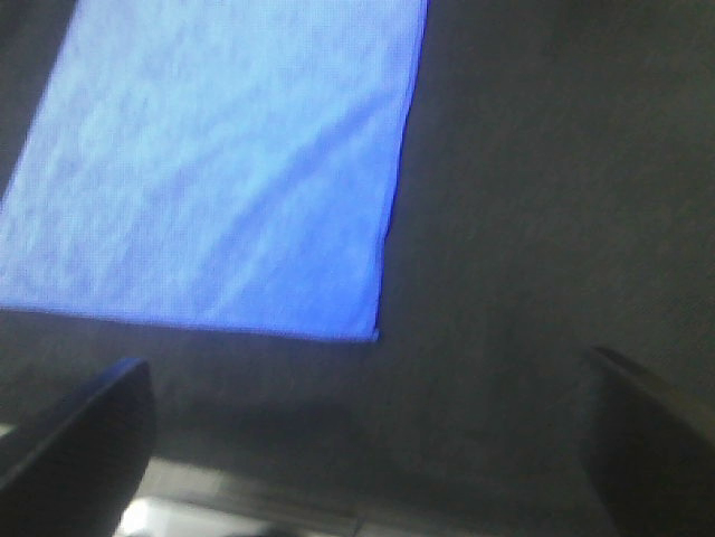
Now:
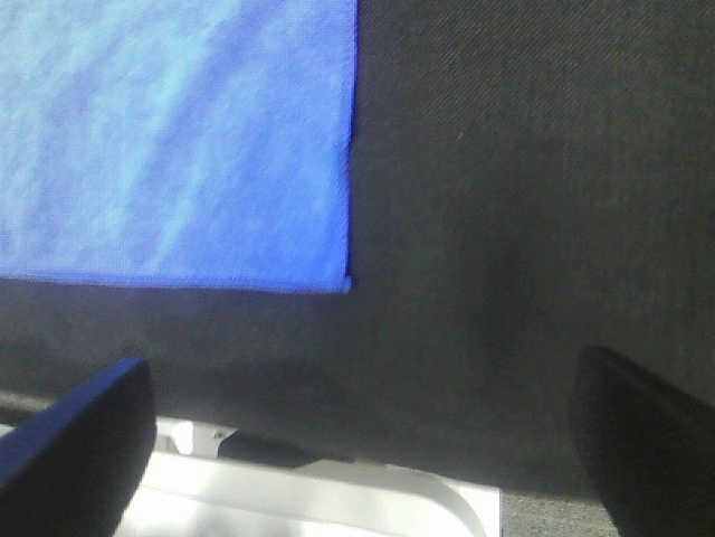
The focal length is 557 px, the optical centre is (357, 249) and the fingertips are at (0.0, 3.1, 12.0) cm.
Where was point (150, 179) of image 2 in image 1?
[223, 248]
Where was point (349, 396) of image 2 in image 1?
[365, 436]
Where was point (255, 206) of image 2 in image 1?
[305, 273]
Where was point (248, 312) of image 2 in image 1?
[286, 357]
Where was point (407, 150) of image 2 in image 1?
[429, 243]
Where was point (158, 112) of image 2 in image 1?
[239, 201]
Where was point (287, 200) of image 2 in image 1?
[332, 270]
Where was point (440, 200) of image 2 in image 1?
[453, 281]
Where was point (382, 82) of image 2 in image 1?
[415, 196]
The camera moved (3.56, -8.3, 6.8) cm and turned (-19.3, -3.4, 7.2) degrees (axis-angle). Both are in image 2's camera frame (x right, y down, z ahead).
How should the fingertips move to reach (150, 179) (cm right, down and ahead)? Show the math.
Same point in image 1: (223, 248)
Lens distortion: small
Without the rotation = (223, 248) rotated by (19.3, 3.4, -7.2) degrees = (240, 71)
Disparity in y = 71 - 179 = -108 px
Pixels from centre = 71 - 249 = -178 px
Depth = (focal length * move down - pixels from centre * move ahead) / disparity = (557 * (-8.3) - (-178) * 6.8) / (-108) = (-4623.1 - (-1210.4)) / (-108) = -3412.7 / (-108) = 31.6 cm
Right of the camera = (x - centre x) * depth / focal length = (150 - 357) * 31.6 / 557 = -11.7 cm
Down from the camera = (y - centre y) * depth / focal length = (179 - 249) * 31.6 / 557 = -4.0 cm
From the fingertips = (right, down, depth) - fingertips = (-11.7, -4.0, 31.6) - (0.0, 3.1, 12.0) = (-11.7, -7.1, 19.6) cm
If I closed now, would that point be between the fingertips? no
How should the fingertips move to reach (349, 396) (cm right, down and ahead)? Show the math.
Same point in image 1: (365, 436)
Lens distortion: small
Without the rotation = (365, 436) rotated by (19.3, 3.4, -7.2) degrees = (408, 238)
Disparity in y = 238 - 396 = -158 px
Pixels from centre = 238 - 249 = -11 px
Depth = (focal length * move down - pixels from centre * move ahead) / disparity = (557 * (-8.3) - (-11) * 6.8) / (-158) = (-4623.1 - (-74.8)) / (-158) = -4548.3 / (-158) = 28.8 cm
Right of the camera = (x - centre x) * depth / focal length = (349 - 357) * 28.8 / 557 = -0.4 cm
Down from the camera = (y - centre y) * depth / focal length = (396 - 249) * 28.8 / 557 = 7.6 cm
From the fingertips = (right, down, depth) - fingertips = (-0.4, 7.6, 28.8) - (0.0, 3.1, 12.0) = (-0.4, 4.5, 16.8) cm
If I closed now, would that point be between the fingertips? no
